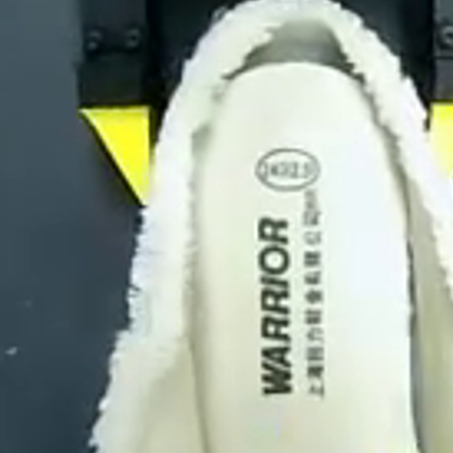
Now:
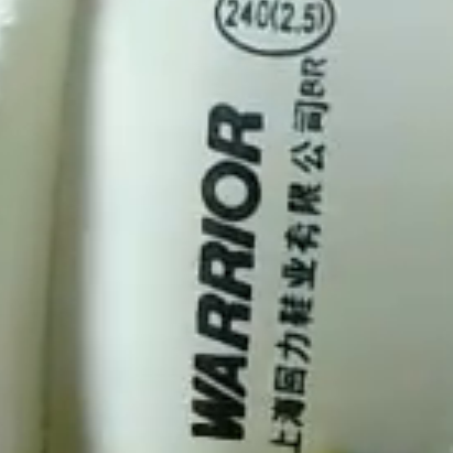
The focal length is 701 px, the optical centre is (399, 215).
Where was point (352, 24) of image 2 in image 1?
[328, 172]
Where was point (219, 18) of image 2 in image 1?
[259, 173]
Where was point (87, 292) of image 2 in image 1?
[207, 322]
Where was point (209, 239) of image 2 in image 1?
[264, 287]
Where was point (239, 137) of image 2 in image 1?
[276, 232]
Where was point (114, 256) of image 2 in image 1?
[219, 300]
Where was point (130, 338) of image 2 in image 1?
[227, 347]
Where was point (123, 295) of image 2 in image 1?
[228, 320]
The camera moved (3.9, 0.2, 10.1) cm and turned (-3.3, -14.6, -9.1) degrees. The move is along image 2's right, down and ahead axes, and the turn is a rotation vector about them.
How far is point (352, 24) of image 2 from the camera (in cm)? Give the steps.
Match in image 1: (328, 172)
Lens distortion: too large to triangulate
Depth ≈ 9.7 cm
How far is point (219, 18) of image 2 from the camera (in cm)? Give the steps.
Match in image 1: (259, 173)
Lens distortion: too large to triangulate
Depth ≈ 9.7 cm
